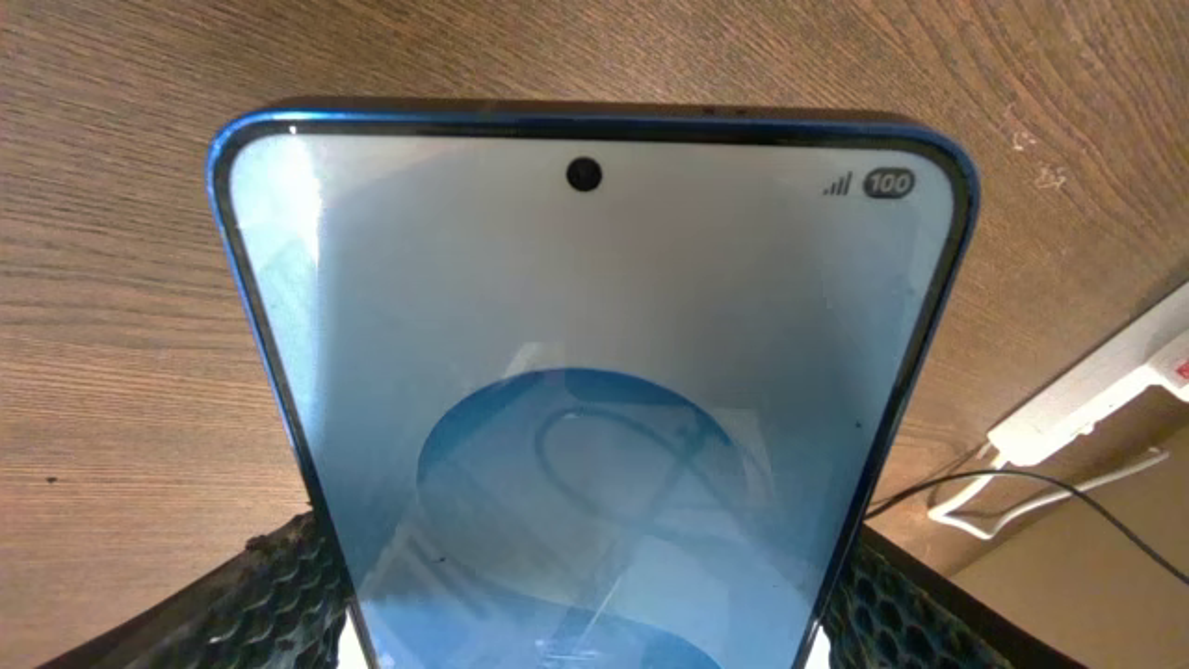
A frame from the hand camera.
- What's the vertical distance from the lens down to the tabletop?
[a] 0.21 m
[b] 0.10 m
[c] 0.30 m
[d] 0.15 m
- d
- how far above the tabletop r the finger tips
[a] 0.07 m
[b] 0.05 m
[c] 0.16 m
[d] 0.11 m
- d
